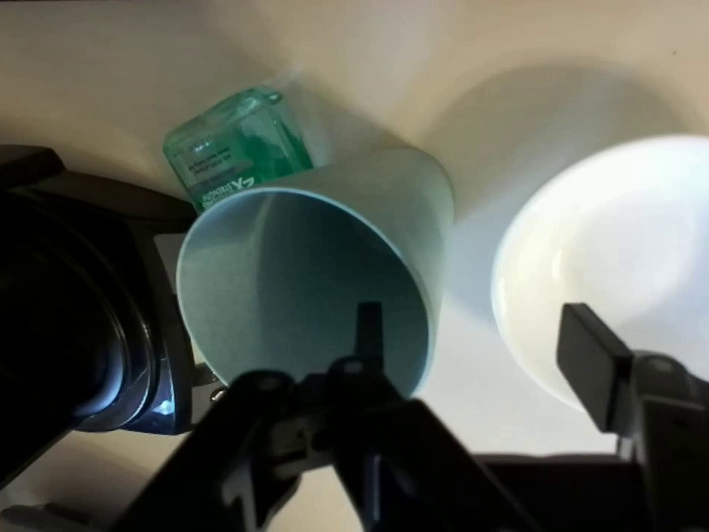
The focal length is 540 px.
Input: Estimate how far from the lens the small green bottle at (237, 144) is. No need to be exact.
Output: 26cm
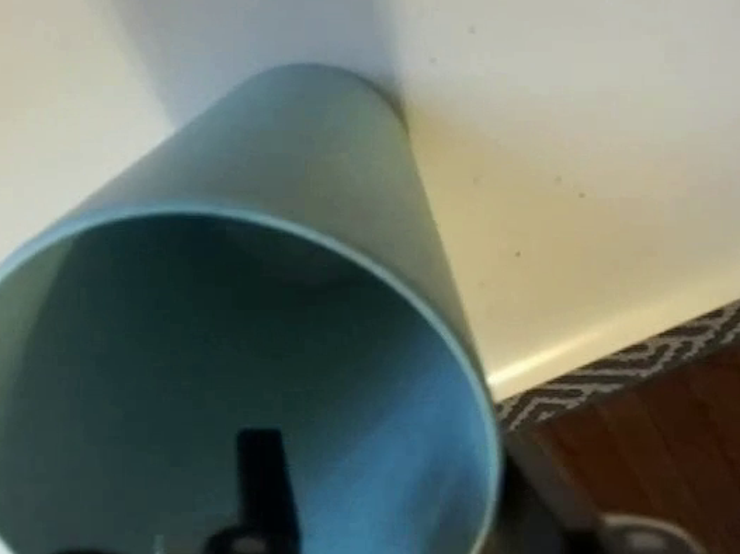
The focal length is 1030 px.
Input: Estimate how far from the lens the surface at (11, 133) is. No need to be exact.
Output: 27cm
